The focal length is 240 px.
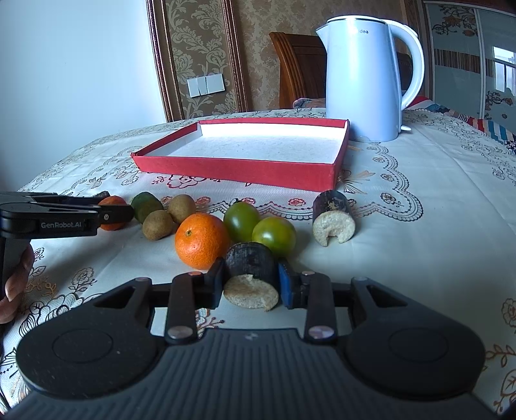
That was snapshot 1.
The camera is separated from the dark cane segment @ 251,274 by 118 millimeters.
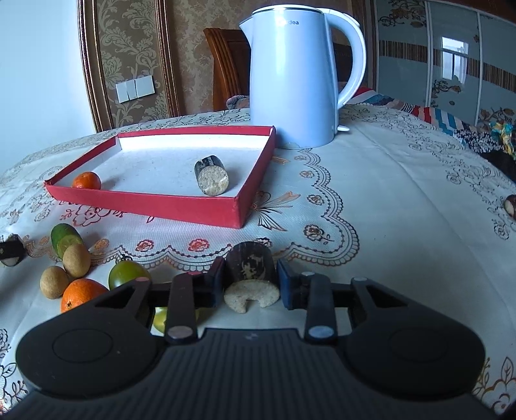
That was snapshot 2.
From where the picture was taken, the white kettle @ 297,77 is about 317 millimeters away.
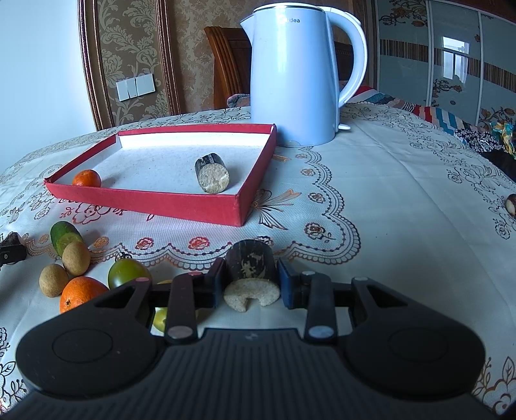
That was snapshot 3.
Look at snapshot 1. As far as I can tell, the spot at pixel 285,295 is 103 millimeters from the camera.
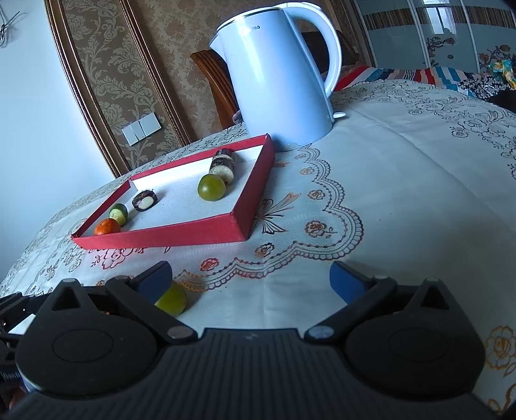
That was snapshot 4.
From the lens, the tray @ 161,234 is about 241 millimeters away.
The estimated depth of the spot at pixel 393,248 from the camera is 148 millimeters.
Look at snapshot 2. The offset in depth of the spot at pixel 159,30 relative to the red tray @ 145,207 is 598 millimeters.
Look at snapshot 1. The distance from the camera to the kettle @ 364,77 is 336 millimeters.
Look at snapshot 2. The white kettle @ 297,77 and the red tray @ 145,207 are 273 millimeters apart.
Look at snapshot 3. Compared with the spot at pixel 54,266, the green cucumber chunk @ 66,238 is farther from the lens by 23 millimeters.
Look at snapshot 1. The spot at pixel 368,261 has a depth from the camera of 158 millimeters.
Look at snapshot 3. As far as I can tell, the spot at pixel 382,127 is 436 millimeters from the camera.
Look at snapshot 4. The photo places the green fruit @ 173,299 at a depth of 161 millimeters.
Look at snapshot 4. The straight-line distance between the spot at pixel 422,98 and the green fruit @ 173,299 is 545 millimeters.
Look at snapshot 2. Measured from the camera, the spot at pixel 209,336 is 55 millimeters away.
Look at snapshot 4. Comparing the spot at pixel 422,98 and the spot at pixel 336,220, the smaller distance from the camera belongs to the spot at pixel 336,220.
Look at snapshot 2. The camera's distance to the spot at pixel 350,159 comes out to 317 millimeters.
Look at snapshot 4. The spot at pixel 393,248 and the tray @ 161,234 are 217 millimeters apart.
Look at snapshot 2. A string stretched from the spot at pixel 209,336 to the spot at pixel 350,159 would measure 319 millimeters.
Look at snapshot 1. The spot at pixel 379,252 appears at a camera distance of 163 millimeters.
